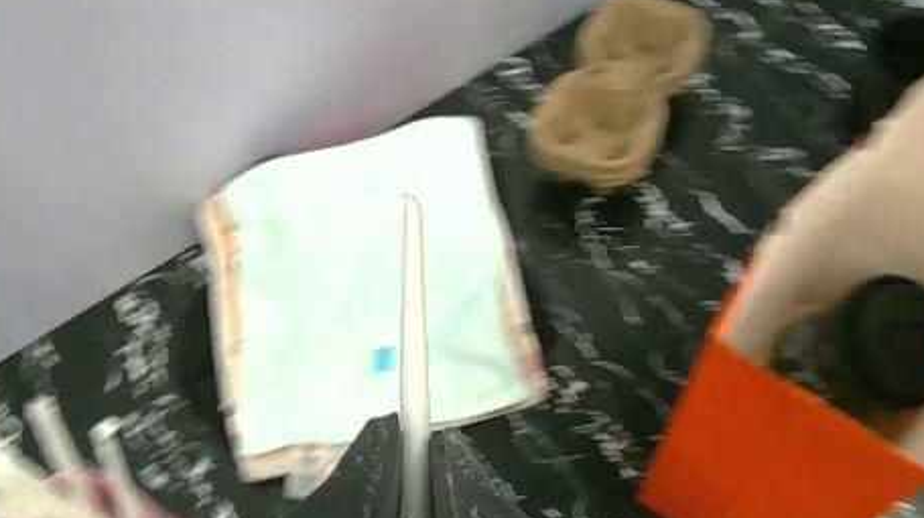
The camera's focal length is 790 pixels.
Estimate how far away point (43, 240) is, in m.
0.662
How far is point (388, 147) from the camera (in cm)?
70.7
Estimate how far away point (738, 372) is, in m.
0.373
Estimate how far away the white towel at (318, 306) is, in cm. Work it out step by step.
Actual size ≈ 26.3 cm
Endpoints: (214, 334), (512, 255)
Size in pixels = √((512 − 214)² + (334 − 255)²) = 308 px
Distance from the camera = focal length × actual size / size in pixels = 790 × 26.3 / 308 = 67.5 cm
